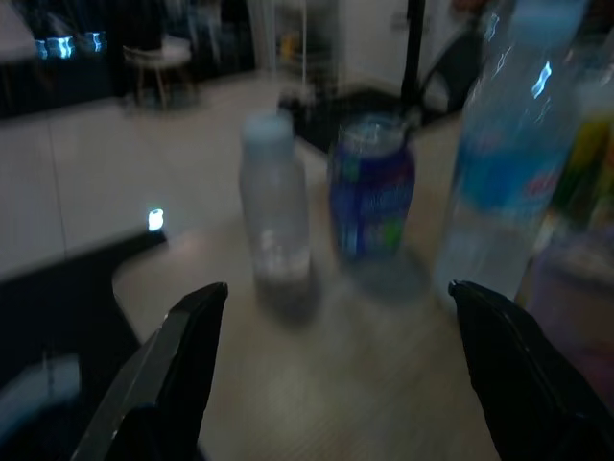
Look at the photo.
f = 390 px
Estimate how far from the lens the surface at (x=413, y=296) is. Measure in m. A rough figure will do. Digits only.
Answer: 0.32
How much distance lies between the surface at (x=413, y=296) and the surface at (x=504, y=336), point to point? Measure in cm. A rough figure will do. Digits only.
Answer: 24
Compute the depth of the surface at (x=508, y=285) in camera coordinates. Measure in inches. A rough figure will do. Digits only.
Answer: 11
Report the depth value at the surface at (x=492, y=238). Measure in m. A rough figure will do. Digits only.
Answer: 0.26
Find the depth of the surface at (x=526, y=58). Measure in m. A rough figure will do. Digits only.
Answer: 0.21
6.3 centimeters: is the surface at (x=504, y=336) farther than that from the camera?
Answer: yes
